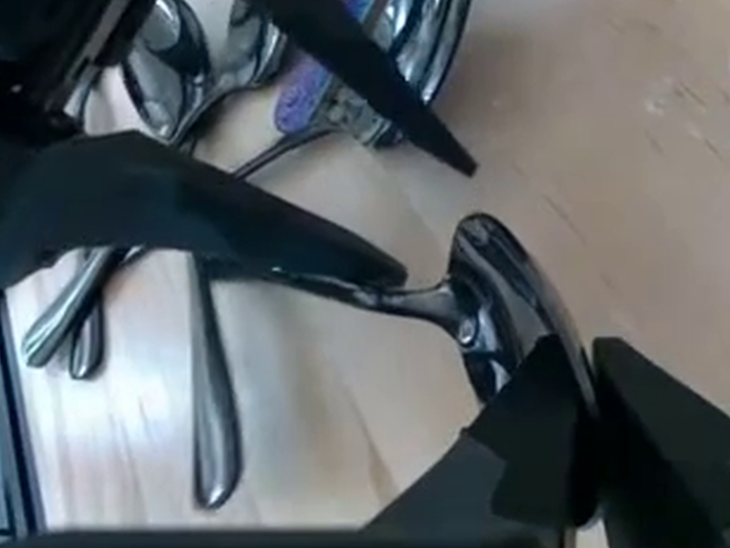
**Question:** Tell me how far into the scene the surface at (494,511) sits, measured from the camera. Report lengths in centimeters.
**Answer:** 6.1 cm

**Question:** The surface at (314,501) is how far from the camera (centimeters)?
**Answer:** 20.5 cm

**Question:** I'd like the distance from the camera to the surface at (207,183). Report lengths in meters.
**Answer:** 0.159 m

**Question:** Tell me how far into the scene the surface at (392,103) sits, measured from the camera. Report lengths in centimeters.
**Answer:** 16.5 cm

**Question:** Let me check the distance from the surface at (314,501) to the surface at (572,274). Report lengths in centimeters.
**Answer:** 9.1 cm

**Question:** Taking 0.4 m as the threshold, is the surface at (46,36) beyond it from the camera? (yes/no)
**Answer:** No

